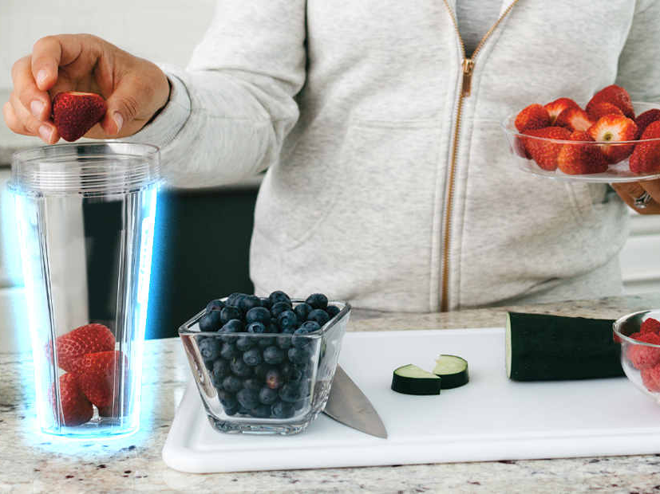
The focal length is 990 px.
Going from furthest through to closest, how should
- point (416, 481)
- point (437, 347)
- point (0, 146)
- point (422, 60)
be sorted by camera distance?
point (0, 146), point (422, 60), point (437, 347), point (416, 481)

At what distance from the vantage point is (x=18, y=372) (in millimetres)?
962

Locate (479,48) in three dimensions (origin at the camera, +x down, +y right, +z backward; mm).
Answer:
(-241, 180, -1194)

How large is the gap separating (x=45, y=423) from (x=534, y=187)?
0.71m

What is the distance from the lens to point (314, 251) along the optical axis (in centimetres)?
132

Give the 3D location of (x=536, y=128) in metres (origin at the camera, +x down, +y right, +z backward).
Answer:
(-0.13, 0.23, -1.10)

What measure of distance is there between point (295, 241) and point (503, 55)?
1.20 feet

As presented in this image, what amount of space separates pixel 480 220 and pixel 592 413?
18.8 inches

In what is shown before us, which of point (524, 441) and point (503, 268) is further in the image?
point (503, 268)

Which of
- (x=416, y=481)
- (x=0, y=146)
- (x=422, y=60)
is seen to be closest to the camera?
(x=416, y=481)

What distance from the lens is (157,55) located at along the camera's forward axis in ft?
8.39

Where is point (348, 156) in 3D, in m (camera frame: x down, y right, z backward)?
(-0.12, 0.02, -1.27)

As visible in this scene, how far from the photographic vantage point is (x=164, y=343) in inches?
41.2

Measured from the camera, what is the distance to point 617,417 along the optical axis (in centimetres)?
80

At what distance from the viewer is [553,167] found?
1.09 meters

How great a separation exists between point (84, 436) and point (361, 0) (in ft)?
2.15

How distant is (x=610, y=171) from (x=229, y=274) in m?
1.09

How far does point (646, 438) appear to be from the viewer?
2.46ft

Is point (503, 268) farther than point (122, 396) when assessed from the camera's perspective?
Yes

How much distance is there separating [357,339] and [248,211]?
41.5 inches

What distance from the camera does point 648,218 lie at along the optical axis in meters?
2.29

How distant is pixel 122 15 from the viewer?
98.9 inches

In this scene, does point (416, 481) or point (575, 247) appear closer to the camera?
point (416, 481)
